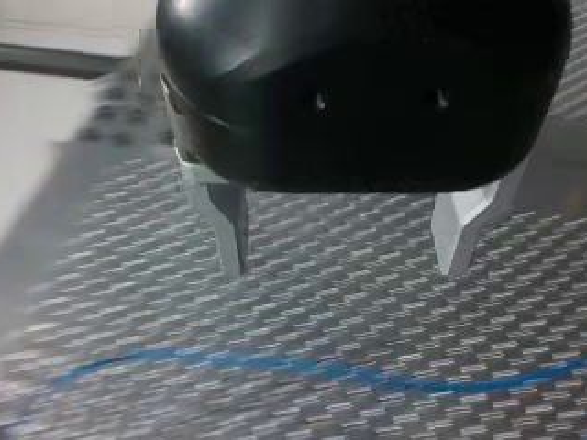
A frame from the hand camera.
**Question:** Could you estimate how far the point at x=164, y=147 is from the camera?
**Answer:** approx. 0.480 metres

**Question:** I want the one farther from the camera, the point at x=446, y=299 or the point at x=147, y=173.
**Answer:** the point at x=147, y=173

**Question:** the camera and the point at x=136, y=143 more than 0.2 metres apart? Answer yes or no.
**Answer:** yes

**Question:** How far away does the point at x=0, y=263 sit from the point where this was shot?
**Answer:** approx. 0.396 metres

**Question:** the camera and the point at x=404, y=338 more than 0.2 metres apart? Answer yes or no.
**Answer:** yes

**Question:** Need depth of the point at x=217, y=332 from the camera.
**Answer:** approx. 0.362 metres

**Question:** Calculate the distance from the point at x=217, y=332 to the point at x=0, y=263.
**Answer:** approx. 0.165 metres

